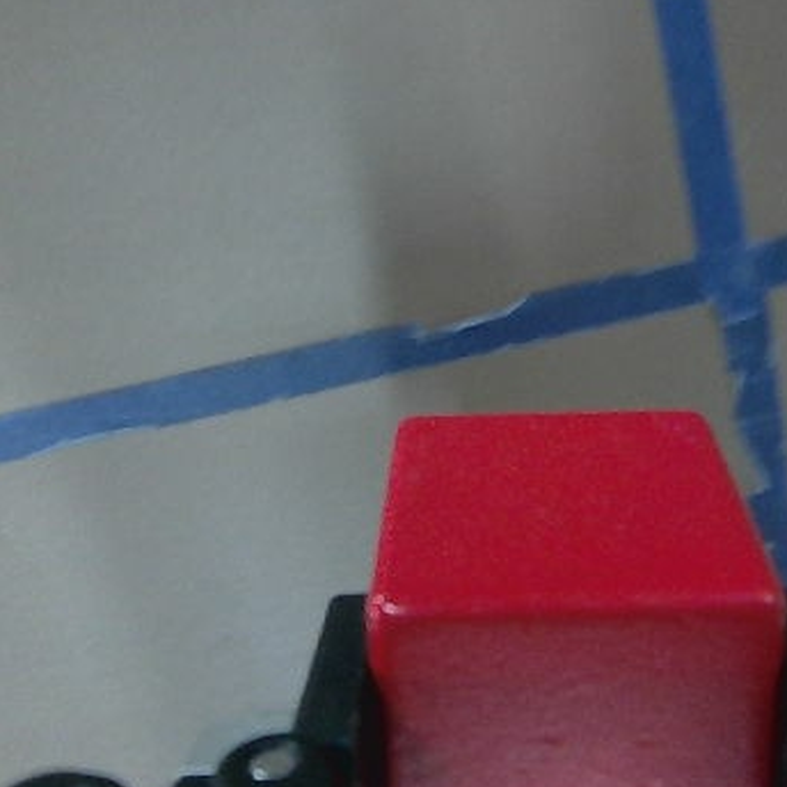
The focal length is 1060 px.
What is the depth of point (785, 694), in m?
0.14
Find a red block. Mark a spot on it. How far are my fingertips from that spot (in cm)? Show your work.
Where the fingertips would meet: pixel (559, 650), depth ≈ 16.0 cm
Red block: pixel (579, 602), depth ≈ 13.7 cm
Forward = object depth - fingertip depth = 13.7 - 16.0 = -2.3 cm
Right of the fingertips ≈ 0.1 cm
Down from the fingertips ≈ -1.4 cm
Straight-line distance = √(forward² + right² + down²) = √((-2.3)² + 0.1² + (-1.4)²) = 2.7 cm
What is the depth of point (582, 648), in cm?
13.7
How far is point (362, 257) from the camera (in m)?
0.23
